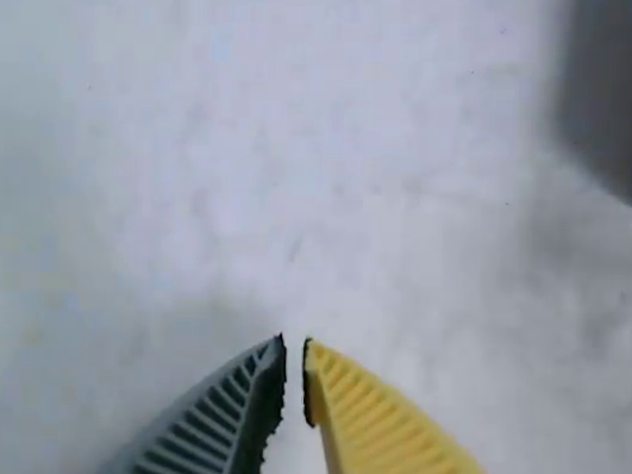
For this image, is the camera closer to pixel (319, 57) or not, when compared with pixel (23, 362)? Return a boolean.
False

Estimate the camera's range to pixel (450, 180). Tell me briefly.
That's 18.0 cm.

Could you estimate how far pixel (587, 164) is from the camera? Tell me briefly.
The camera is 18.1 cm from pixel (587, 164).

How far from the camera would you say pixel (599, 180) is? Tell me briefly.
17.9 cm, roughly.

What's the camera depth reading for pixel (565, 318)? Tell me briefly.
Looks like 16.3 cm.

